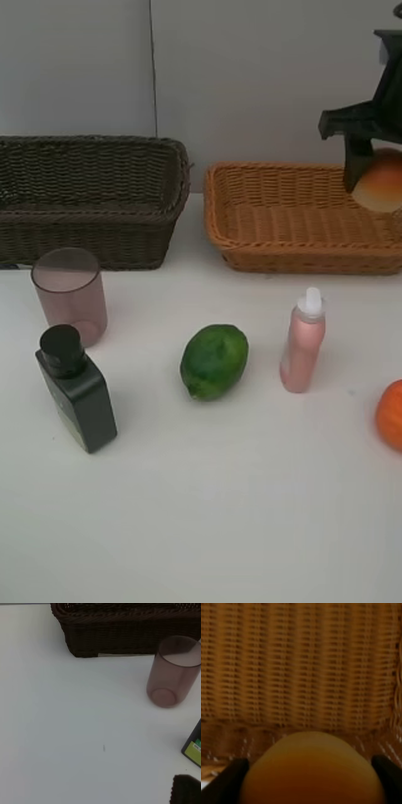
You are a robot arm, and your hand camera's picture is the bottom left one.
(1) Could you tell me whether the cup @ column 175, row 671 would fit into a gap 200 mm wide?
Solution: Yep.
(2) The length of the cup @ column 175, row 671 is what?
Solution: Roughly 115 mm at its longest.
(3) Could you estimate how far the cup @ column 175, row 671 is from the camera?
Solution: The cup @ column 175, row 671 sits about 411 mm away.
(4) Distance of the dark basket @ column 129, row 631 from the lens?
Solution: 505 mm or so.
